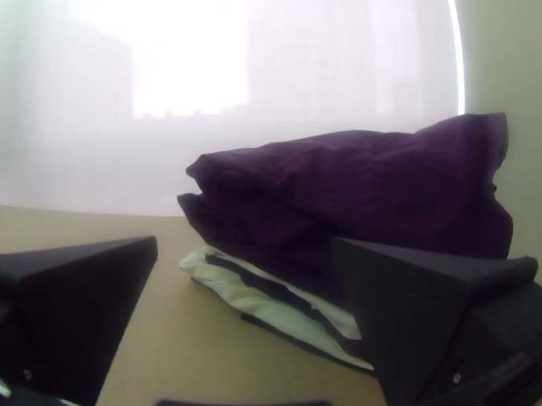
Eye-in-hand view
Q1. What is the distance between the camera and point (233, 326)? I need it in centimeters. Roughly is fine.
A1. 27 cm.

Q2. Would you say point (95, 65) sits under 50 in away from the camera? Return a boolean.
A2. True

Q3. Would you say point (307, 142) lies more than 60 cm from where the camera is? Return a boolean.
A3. False

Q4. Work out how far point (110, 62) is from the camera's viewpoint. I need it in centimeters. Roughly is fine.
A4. 57 cm.

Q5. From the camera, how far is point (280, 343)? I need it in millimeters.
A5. 244 mm.

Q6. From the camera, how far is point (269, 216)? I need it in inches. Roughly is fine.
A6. 9 in.

